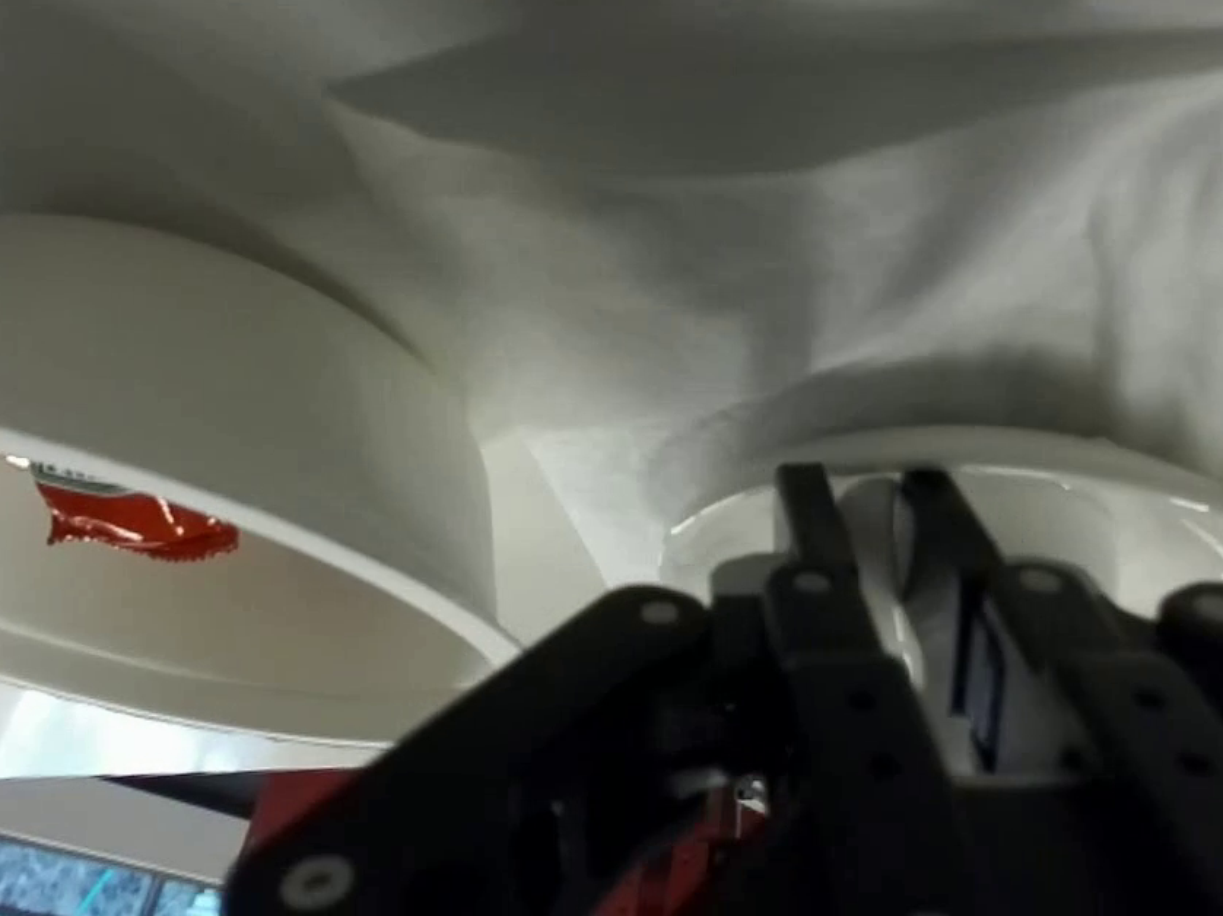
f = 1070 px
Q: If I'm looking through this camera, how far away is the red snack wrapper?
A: It's about 192 millimetres away.
